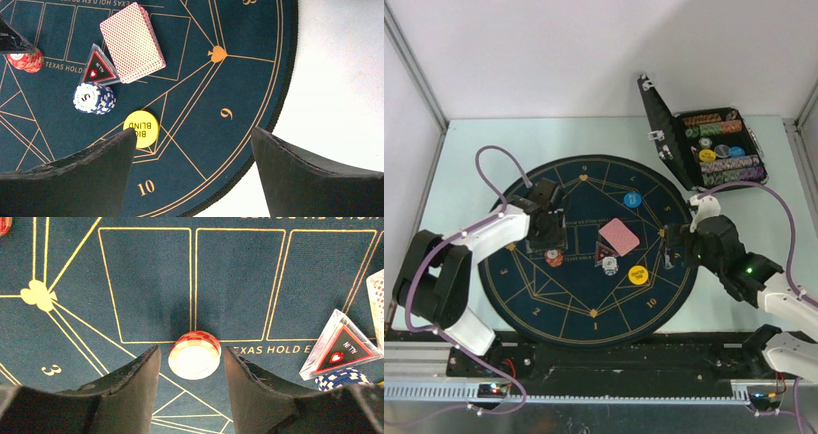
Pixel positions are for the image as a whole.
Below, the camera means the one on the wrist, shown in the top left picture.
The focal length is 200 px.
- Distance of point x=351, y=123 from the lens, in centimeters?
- 22.0 cm.
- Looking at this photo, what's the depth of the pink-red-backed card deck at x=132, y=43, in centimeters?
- 26.1 cm.
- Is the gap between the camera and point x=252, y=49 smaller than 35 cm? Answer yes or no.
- Yes.
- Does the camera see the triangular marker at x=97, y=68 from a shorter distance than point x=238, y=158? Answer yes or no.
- No.
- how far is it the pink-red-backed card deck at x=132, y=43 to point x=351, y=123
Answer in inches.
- 11.2 in.
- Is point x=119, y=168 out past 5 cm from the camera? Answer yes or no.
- Yes.
